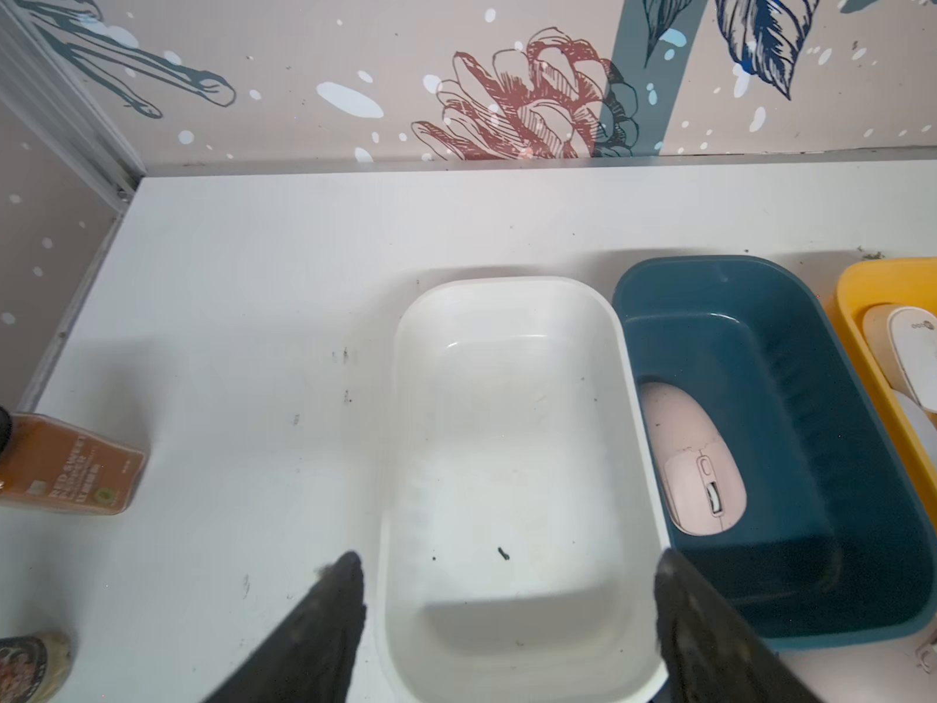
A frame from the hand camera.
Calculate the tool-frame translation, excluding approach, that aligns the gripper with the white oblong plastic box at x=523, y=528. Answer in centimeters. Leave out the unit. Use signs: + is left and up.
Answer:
[-1.2, -15.0]
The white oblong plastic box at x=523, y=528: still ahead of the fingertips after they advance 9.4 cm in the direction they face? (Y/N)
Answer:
Y
